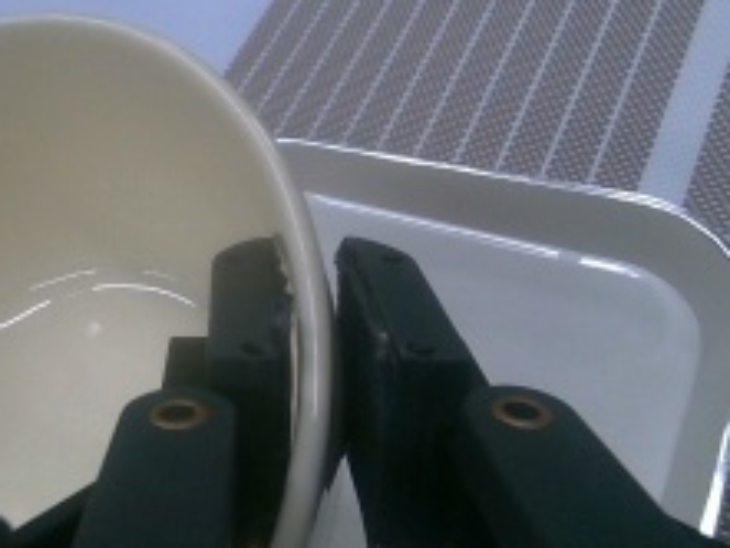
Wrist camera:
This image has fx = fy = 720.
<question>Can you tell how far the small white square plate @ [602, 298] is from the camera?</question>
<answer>approx. 19.1 cm</answer>
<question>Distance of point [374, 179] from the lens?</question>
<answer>approx. 21.9 cm</answer>
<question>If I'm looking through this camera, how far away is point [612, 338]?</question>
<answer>approx. 18.5 cm</answer>
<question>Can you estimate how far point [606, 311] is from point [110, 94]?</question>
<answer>approx. 13.4 cm</answer>
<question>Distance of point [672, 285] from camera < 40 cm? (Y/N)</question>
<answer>Y</answer>
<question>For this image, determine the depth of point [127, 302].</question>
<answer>approx. 14.1 cm</answer>
